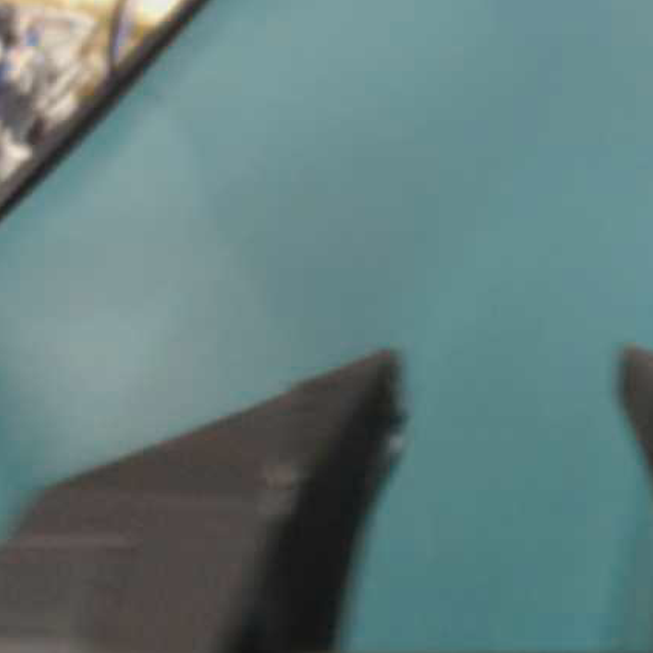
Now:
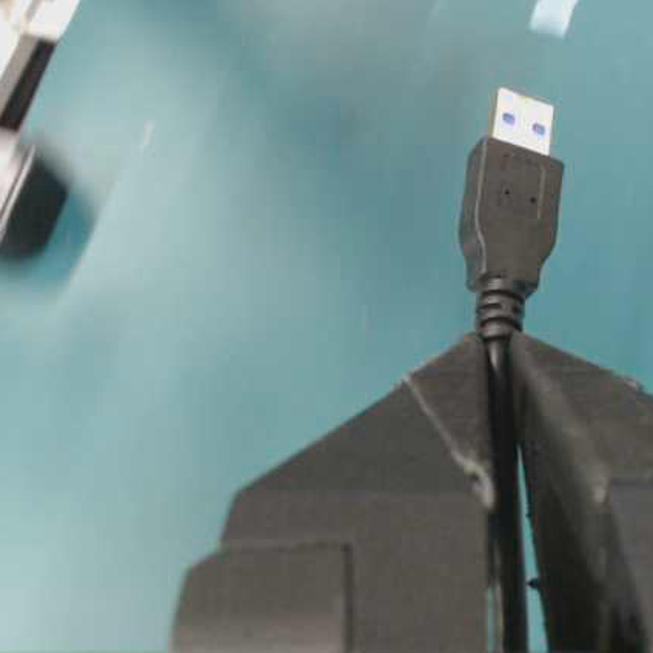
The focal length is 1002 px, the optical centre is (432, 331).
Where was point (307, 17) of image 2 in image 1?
[95, 448]
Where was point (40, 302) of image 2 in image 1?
out of view
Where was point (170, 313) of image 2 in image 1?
out of view
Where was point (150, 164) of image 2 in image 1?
out of view
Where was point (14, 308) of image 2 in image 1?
out of view
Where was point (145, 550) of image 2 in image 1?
out of view
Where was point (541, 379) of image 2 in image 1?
on the gripper
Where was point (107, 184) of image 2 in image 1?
out of view
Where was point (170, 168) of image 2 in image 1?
out of view
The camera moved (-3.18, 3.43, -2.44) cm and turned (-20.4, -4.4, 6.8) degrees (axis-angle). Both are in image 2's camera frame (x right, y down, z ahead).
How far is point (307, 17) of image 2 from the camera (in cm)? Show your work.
In image 1: (95, 448)
Lens distortion: small
Without the rotation = (95, 448) rotated by (20.4, 4.4, -6.8) degrees = (169, 123)
Disparity in x = 169 − 307 = -138 px
Pixels from centre = 169 − 432 = -263 px
Depth = (focal length × move right − pixels from centre × move ahead) / disparity = (1002 × (-3.18) − (-263) × (-2.44)) / (-138) = (-3186.36 − 641.72) / (-138) = -3828.08 / (-138) = 27.7 cm
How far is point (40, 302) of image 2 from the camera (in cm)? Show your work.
In image 1: out of view, so can't triangulate
Depth ≈ 25.5 cm
